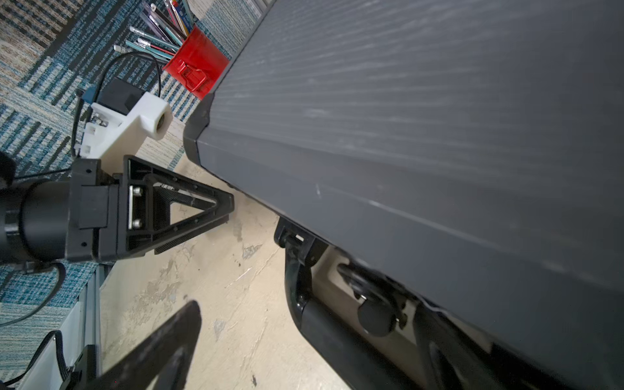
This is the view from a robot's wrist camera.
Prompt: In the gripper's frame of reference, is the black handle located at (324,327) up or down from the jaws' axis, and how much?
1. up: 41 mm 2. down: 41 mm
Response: 2

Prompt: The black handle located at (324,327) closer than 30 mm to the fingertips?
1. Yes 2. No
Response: 2

